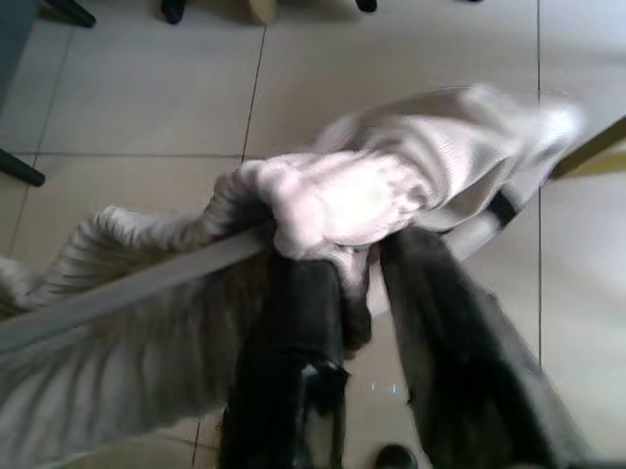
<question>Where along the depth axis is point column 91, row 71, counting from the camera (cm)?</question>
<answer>Point column 91, row 71 sits about 88.0 cm away.</answer>
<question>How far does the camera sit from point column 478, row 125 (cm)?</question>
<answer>About 10.7 cm.</answer>
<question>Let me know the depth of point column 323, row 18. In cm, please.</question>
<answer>Close to 81.8 cm.</answer>
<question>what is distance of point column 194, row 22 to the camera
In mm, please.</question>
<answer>About 853 mm.</answer>
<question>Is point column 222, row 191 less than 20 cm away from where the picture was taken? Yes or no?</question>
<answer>Yes.</answer>
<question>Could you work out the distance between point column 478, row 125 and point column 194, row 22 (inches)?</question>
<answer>Around 35.7 in.</answer>
